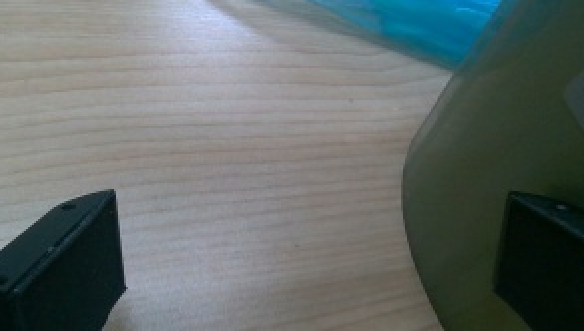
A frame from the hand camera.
The distance from the camera to point (168, 230) comes out to five inches.
From where the picture was taken, point (357, 126) is about seven inches away.
Along the camera's viewing axis, point (202, 330) is four inches out.
Seen from the camera, of point (525, 176) and point (443, 118) the further one is point (443, 118).
Point (202, 330) and point (357, 126) are four inches apart.
